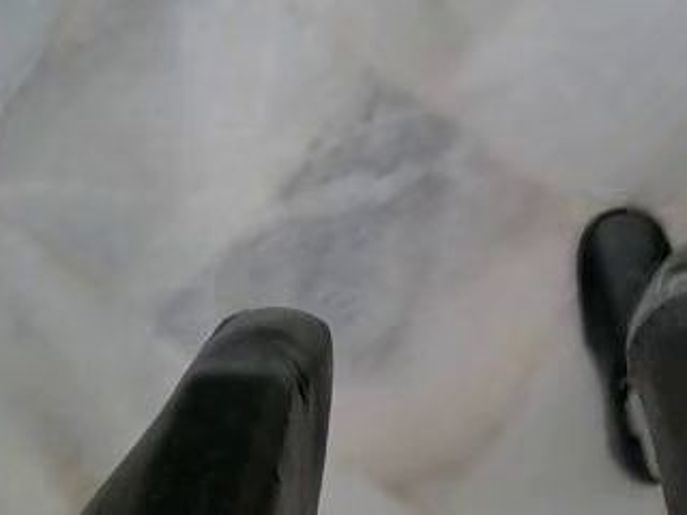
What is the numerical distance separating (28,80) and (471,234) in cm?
33.3

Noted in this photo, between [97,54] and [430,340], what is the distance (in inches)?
12.11

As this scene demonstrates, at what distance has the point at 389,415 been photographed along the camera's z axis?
0.618m

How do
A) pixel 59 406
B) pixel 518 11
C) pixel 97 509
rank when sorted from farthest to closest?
pixel 59 406 → pixel 518 11 → pixel 97 509

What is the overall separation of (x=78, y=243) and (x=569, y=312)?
0.356 metres

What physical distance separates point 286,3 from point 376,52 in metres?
0.070

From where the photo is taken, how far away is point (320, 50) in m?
0.604

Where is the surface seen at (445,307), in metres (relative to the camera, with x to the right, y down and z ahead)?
(0.072, 0.035, 0.604)

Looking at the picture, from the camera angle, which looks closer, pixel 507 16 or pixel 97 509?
pixel 97 509

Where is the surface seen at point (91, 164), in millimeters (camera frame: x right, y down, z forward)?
(-178, -66, 644)

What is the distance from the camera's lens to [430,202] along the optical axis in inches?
23.56

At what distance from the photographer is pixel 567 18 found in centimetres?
57.1

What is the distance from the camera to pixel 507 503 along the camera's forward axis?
1.993ft

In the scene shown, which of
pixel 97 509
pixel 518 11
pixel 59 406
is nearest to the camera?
pixel 97 509

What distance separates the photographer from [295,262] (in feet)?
2.034

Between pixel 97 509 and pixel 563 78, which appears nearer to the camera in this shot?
pixel 97 509

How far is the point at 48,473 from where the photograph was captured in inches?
26.84

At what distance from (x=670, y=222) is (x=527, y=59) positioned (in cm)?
14.7

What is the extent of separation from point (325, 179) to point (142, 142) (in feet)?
0.439

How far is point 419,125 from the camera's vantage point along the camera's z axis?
0.596 meters

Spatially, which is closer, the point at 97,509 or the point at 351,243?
the point at 97,509

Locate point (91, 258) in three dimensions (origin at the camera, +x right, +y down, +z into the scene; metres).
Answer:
(-0.181, 0.001, 0.652)

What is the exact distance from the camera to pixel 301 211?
0.614 metres
